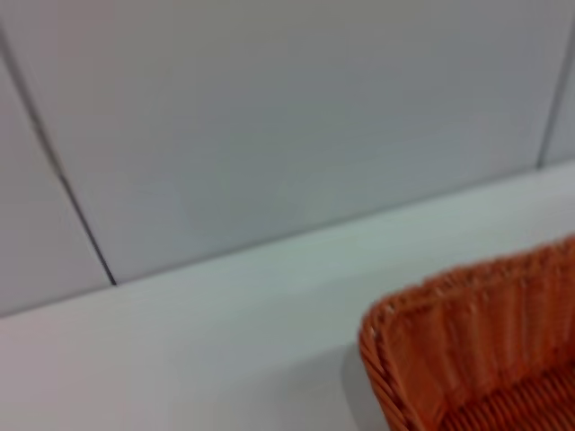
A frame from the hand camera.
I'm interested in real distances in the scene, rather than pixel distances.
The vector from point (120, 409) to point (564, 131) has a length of 45.9 cm.
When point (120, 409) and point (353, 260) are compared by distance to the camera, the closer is point (120, 409).
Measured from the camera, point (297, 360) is 40.7 cm away.
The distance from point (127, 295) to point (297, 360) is 16.1 cm.
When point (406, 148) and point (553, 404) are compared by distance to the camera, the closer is point (553, 404).
